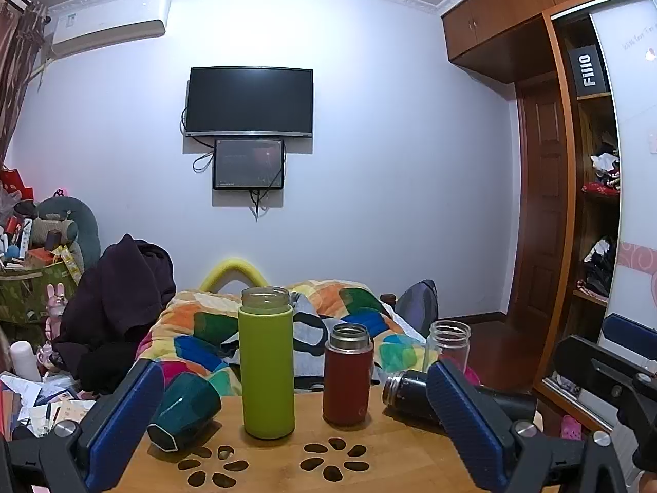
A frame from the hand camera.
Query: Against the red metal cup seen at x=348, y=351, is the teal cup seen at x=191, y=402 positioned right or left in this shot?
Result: left
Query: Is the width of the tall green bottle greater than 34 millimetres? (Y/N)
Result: Y
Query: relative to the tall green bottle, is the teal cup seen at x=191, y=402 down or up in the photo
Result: down
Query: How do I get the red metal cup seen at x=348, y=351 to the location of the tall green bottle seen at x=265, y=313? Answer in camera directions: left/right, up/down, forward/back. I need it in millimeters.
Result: 93 left / 50 up / 34 back
